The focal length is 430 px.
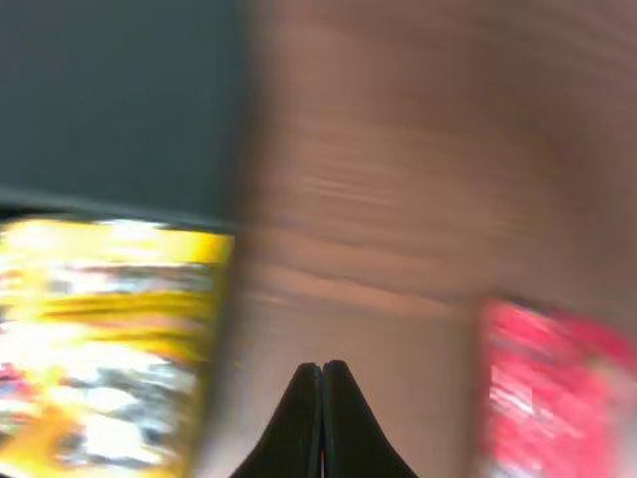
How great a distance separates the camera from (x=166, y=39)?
9.83 inches

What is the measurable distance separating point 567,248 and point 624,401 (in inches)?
5.33

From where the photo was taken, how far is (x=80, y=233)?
24.9cm

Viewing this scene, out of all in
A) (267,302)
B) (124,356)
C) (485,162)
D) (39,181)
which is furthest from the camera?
(485,162)

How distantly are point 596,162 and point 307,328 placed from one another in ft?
0.84

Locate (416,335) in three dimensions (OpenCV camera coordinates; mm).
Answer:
(71, 70, 315)

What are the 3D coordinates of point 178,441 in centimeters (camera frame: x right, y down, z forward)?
(-8.9, 12.8, 27.2)

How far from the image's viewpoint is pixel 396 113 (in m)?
0.31

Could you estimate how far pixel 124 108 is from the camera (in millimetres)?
224

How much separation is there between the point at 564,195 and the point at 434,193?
10.6cm

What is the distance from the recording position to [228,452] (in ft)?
0.97

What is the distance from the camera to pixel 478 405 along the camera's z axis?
0.33m

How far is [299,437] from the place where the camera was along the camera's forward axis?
0.213 feet

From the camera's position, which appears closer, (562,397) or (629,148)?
(562,397)

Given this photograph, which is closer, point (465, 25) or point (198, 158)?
point (198, 158)

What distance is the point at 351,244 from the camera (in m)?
0.30

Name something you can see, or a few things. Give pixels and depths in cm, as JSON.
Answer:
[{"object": "red packet", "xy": [551, 397], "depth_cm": 30.7}, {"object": "yellow packet", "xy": [108, 345], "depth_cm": 24.6}]

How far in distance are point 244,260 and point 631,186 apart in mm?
305
